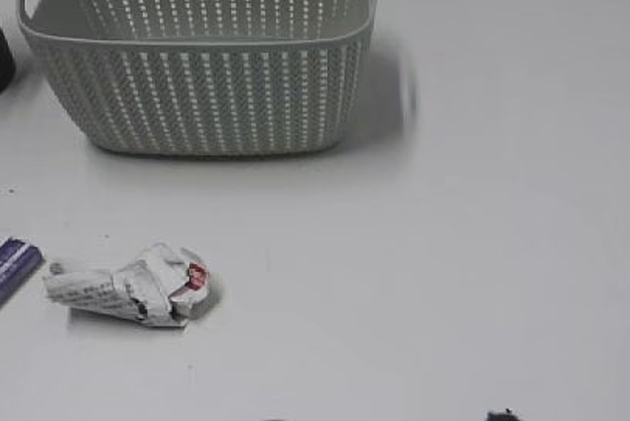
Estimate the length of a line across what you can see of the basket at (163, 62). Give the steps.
True span ≈ 18.4 cm
Opposite edges: (41, 64), (362, 64)
Span in pixels = 362 − 41 = 321 px
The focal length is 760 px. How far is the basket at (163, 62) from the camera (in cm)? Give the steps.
Depth = focal length × true span ÷ span in pixels = 760 × 18.4 ÷ 321 = 43.6 cm
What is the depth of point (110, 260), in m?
0.445
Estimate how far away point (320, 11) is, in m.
0.565
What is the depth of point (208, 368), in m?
0.402
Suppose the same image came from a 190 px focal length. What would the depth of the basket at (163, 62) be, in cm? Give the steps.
Depth = focal length × true span ÷ span in pixels = 190 × 18.4 ÷ 321 = 10.9 cm
